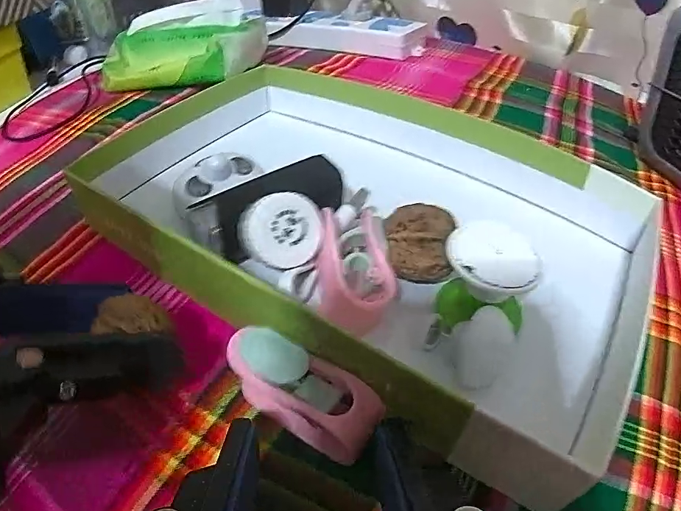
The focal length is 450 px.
[request] What width must the gripper clear to close on the white lid at <279, 228>?
[reply] 2.9 centimeters.
[request] The white lid at <279, 228> and the pink holder at <341, 437>: which is further from the camera?
[reply] The white lid.
[request] Could you estimate how far the box at <602, 321> is from the camera?
[reply] 15.7 centimeters.
